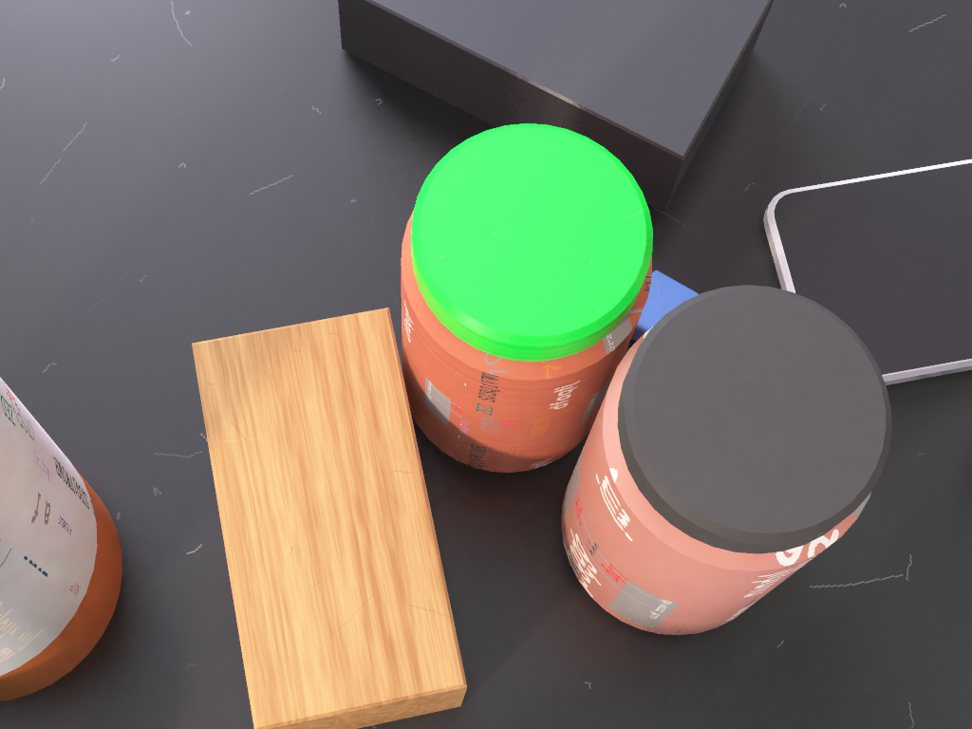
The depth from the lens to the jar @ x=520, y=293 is 0.365 m.
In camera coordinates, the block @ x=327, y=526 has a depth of 0.412 m.
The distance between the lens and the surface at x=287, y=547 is 0.410 m.
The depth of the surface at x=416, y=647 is 0.403 m.
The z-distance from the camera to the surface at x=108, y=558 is 0.437 m.
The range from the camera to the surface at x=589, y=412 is 0.437 m.
